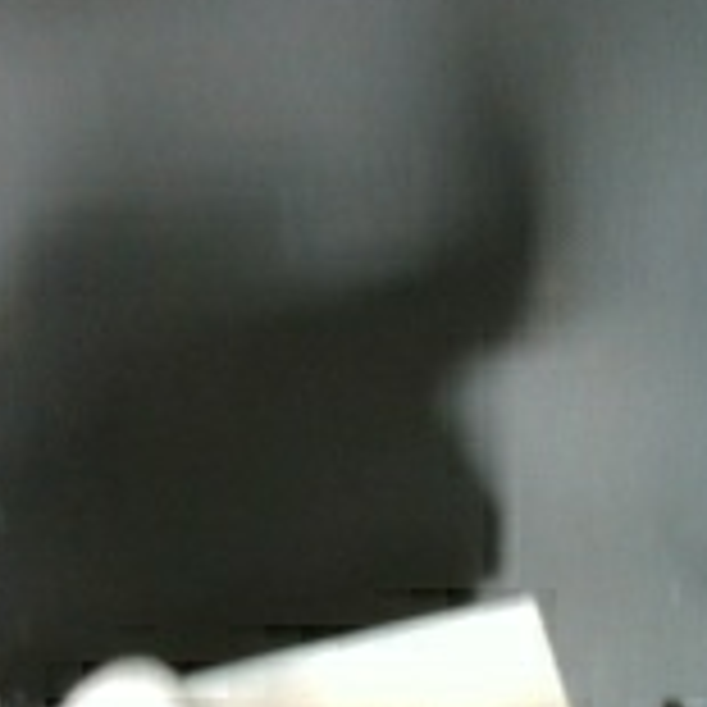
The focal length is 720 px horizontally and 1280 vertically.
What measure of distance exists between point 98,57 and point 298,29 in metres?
0.02

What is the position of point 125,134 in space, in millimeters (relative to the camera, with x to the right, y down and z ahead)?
(-26, -14, 82)

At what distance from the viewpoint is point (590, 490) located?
0.11 metres

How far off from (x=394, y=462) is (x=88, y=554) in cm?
4.3

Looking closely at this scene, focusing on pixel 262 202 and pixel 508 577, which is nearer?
pixel 262 202

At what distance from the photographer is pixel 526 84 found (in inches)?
3.56

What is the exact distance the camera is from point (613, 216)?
0.10 metres

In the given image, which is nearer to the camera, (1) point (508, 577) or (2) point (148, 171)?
(2) point (148, 171)

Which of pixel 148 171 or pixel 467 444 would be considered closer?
pixel 148 171

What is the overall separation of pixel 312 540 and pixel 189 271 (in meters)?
0.03

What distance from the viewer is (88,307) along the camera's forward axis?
0.287ft

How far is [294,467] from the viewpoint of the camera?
0.10 metres

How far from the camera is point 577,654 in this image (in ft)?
0.40

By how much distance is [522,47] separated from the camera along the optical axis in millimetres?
89

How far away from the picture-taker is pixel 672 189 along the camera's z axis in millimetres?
99

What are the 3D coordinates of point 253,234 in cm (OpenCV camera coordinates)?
(-1.2, -0.8, 8.9)

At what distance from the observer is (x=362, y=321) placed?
0.313 ft

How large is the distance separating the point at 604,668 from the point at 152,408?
79 millimetres

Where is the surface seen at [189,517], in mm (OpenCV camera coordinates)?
(-23, 13, 99)

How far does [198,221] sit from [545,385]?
5.0 cm
